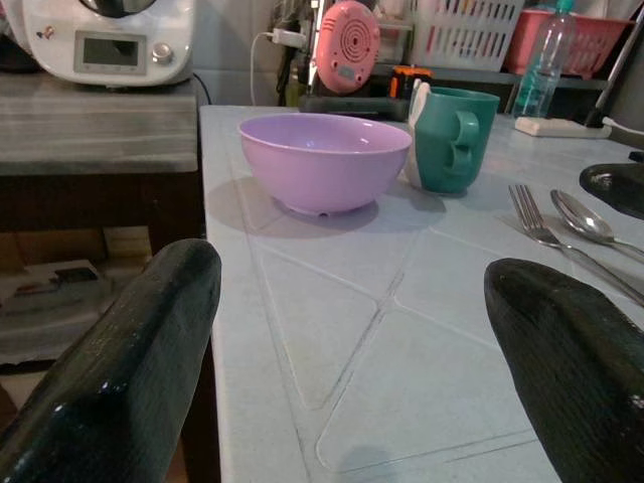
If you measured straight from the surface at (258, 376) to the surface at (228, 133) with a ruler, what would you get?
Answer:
Around 45.4cm, point to point.
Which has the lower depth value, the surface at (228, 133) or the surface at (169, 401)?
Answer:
The surface at (169, 401), it seems.
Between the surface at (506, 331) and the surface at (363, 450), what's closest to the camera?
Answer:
The surface at (506, 331).
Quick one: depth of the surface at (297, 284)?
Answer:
It's roughly 26.3cm from the lens.
